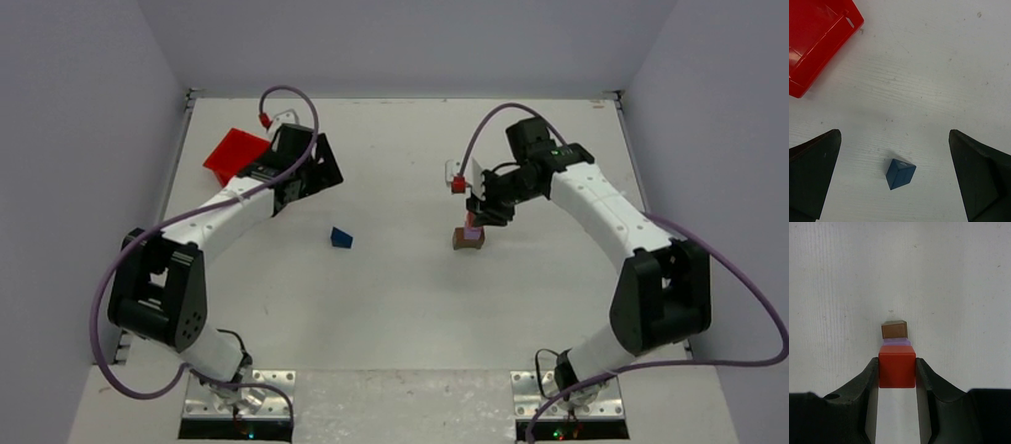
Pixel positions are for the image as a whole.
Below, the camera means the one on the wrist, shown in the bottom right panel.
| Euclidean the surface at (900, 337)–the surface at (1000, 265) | 19.8 cm |
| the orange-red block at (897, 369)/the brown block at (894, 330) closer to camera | the orange-red block |
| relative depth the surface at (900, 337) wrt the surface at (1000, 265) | -6.4 cm |
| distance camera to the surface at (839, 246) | 25.5 cm |
